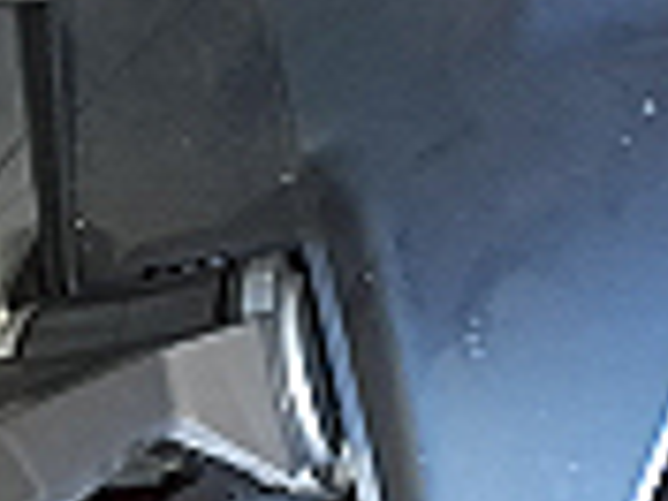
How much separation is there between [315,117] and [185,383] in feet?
0.731

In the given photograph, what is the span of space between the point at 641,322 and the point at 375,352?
135 mm

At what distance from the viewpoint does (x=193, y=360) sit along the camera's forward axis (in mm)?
250

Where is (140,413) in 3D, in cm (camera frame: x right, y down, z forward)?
(-6.3, 5.4, 21.0)

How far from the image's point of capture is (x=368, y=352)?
39.7 centimetres

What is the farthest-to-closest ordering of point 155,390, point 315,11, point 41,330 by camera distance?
point 315,11 > point 41,330 > point 155,390

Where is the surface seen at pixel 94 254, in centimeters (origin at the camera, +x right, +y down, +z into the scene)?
(-17.4, 0.3, 46.3)

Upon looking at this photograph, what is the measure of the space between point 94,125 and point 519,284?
1.033 feet

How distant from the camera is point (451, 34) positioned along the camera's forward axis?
1.334 ft

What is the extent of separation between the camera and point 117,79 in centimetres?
48.2

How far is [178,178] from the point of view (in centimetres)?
45.9

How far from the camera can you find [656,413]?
37.2cm

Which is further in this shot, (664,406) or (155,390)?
(664,406)

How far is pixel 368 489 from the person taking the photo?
1.214 feet

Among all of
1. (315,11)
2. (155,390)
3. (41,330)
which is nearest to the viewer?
(155,390)

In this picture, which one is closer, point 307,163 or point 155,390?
point 155,390

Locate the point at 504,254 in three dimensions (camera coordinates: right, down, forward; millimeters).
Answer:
(91, 2, 391)

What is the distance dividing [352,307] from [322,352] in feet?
0.147

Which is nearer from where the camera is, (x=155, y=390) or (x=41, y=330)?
(x=155, y=390)

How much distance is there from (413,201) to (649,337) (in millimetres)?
137

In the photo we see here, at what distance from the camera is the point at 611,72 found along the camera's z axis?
1.278ft

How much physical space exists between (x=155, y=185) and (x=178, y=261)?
59mm

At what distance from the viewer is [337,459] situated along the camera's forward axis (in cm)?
36.6
